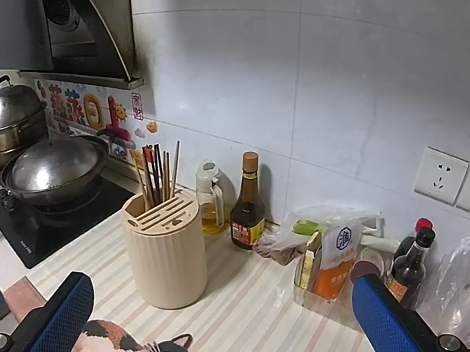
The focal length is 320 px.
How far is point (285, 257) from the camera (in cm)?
71.9
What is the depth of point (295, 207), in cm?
71.0
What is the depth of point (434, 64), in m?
0.399
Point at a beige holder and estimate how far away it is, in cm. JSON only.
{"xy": [163, 238], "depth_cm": 50.7}
